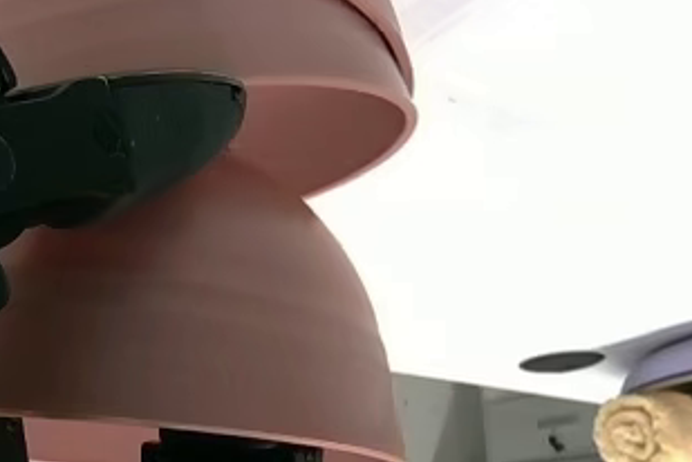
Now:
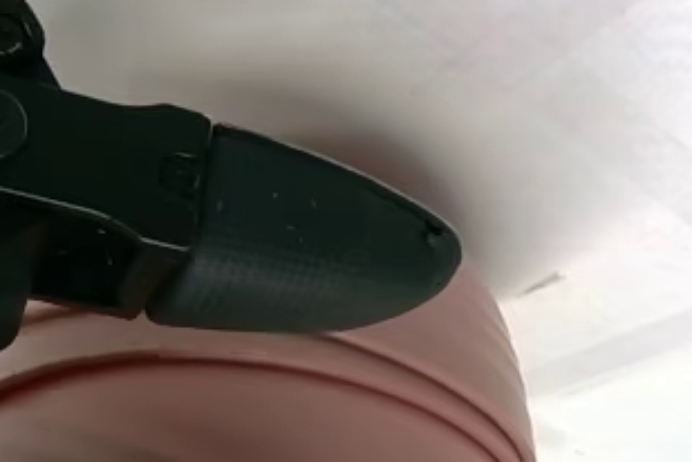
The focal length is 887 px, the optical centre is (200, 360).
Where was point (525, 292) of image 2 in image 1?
out of view
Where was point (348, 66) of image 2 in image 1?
out of view
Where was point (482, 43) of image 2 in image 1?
out of view
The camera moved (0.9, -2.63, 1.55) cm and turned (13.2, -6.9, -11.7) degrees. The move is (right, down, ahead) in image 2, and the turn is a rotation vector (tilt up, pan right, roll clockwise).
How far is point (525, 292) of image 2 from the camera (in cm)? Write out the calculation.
Match in image 1: out of view, so can't triangulate
Depth by eye ~ 21.3 cm
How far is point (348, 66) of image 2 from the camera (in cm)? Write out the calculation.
Match in image 1: out of view, so can't triangulate
Depth by eye ~ 16.9 cm
